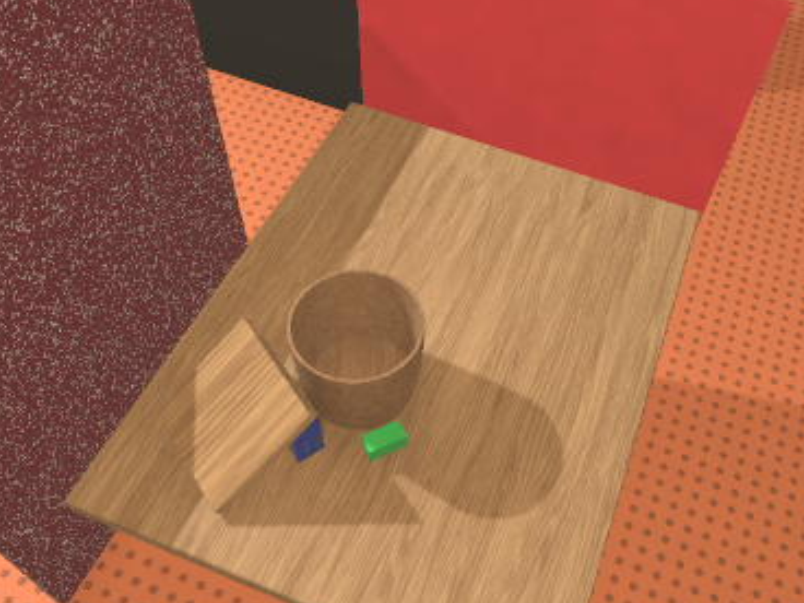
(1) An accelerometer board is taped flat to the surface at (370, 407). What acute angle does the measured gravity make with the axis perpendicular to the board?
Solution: about 86°
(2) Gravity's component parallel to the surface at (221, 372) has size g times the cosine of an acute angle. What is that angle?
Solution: about 55°
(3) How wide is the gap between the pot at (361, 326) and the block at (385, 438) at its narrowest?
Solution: about 1 cm
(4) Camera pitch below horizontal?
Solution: about 55°
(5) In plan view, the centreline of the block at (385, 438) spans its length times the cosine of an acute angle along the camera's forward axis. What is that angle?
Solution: about 65°
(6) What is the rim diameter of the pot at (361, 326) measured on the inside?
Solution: about 14 cm
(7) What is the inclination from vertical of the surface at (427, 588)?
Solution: about 90°
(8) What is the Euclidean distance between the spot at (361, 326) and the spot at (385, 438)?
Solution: about 16 cm
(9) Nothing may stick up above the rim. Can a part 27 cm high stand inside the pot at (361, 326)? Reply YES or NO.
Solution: NO
